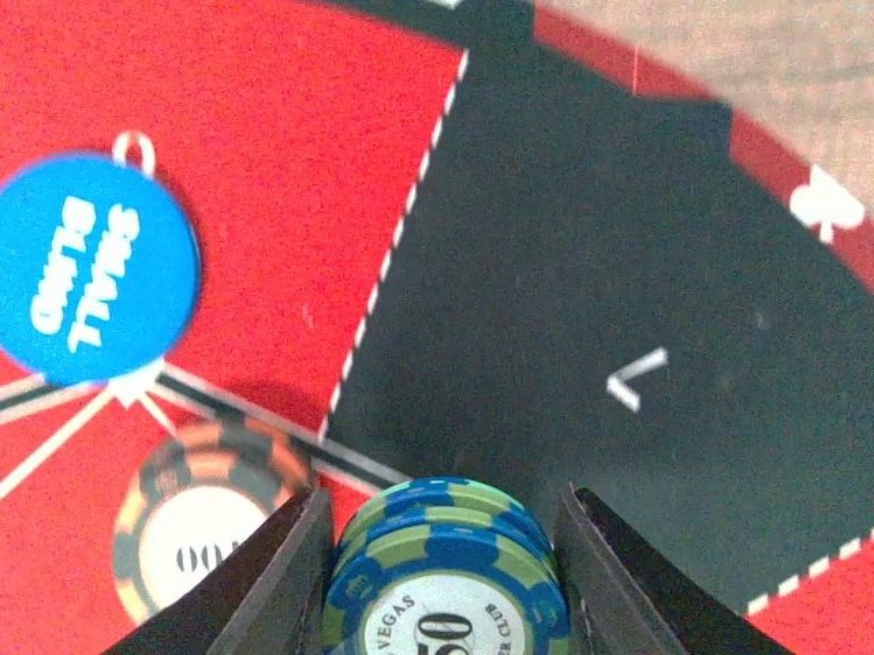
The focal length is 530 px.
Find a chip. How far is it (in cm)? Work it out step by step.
Pixel: (439, 587)
Edge pixels: (329, 589), (559, 589)
Apparent span = 559 − 329 = 230 px
Actual span ≈ 3.3 cm
Depth = focal length × actual span ÷ apparent span = 530 × 3.3 ÷ 230 = 7.6 cm
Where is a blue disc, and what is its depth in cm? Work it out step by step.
Pixel: (99, 246)
Edge pixels: (100, 156), (100, 381)
Apparent span = 381 − 156 = 225 px
Actual span ≈ 4.8 cm
Depth = focal length × actual span ÷ apparent span = 530 × 4.8 ÷ 225 = 11.3 cm
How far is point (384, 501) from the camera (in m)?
0.086
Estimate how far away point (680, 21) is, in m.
0.114
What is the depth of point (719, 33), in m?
0.113
